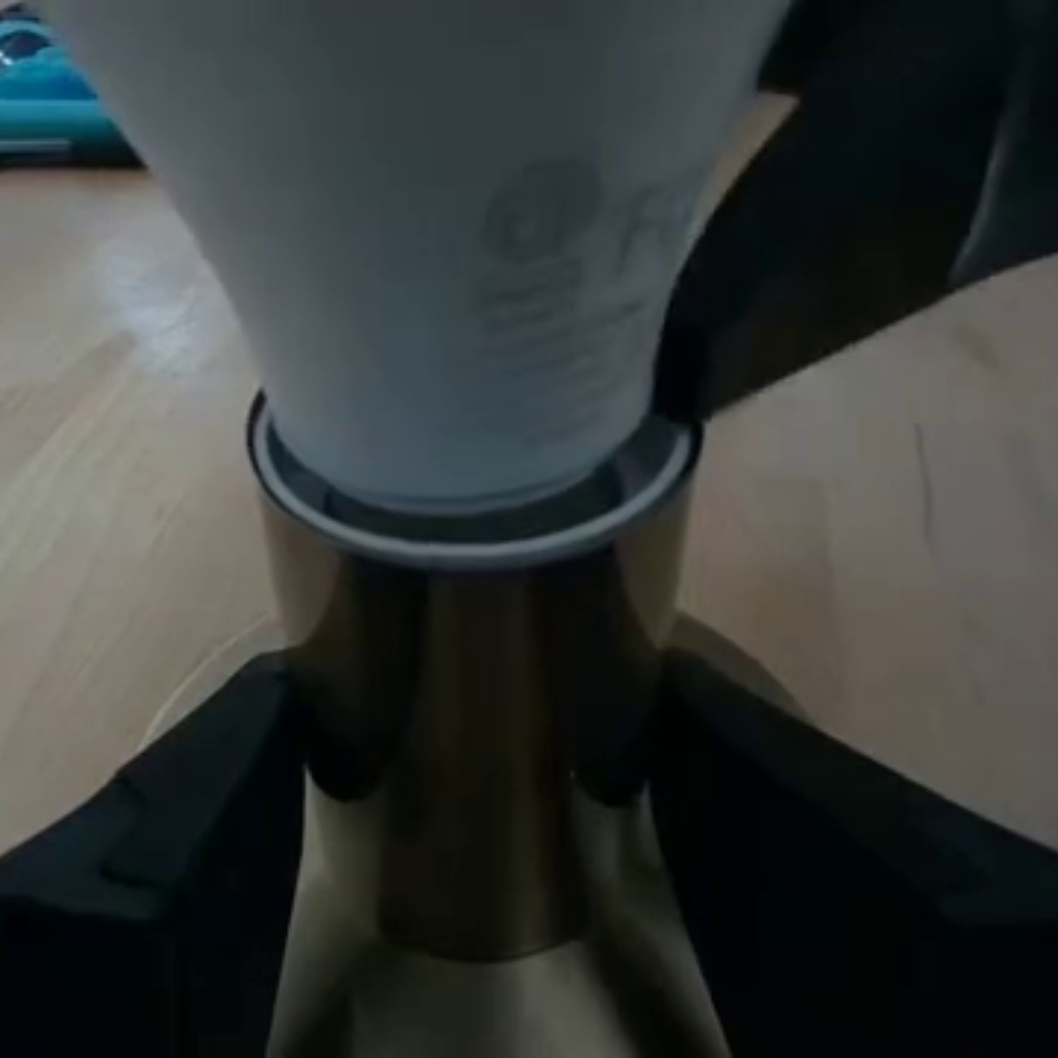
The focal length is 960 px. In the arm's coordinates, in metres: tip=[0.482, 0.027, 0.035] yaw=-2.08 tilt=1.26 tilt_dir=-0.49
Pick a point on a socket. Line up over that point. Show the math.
Socket: pixel (468, 733)
Spot straight below the gripper: (476, 904)
Offset right in the image ≈ -0.002 m
Offset up in the image ≈ -0.018 m, ignoring height (the point only appears above the landing spot because of the viewpoint)
Image right, in the arm's axes = (cos(yaw), sin(yaw)) = (cos(-2.08), sin(-2.08)) = (-0.487, -0.873)
Image up, in the arm's axes = (-sin(yaw), cos(yaw)) = (0.873, -0.487)
Move = offset right * image right + offset up * image up = -0.002 * (-0.487, -0.873) + (-0.018) * (0.873, -0.487) = (-0.015, 0.011) m
Goal = tip + move = (0.482, 0.027) + (-0.015, 0.011) = (0.467, 0.038) m
Distance to move = sqrt((-0.015)^2 + 0.011^2) = 0.019 m
Already lined up (within 0.02 m)? 0.019 < 0.02, so yes
